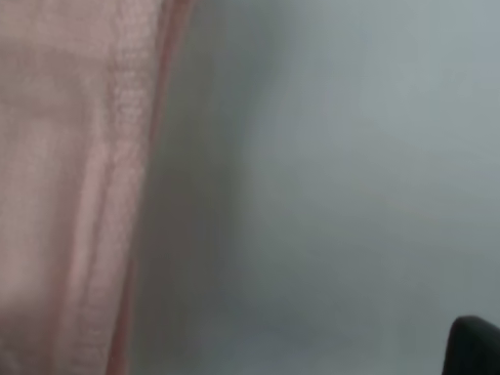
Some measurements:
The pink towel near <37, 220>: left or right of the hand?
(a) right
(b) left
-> b
